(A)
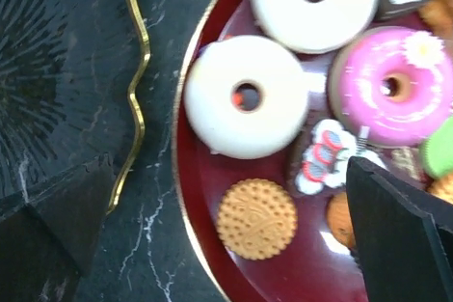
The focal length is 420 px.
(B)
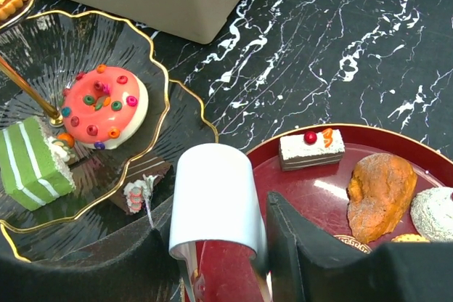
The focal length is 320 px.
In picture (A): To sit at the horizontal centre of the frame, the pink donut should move left.
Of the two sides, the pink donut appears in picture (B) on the left.
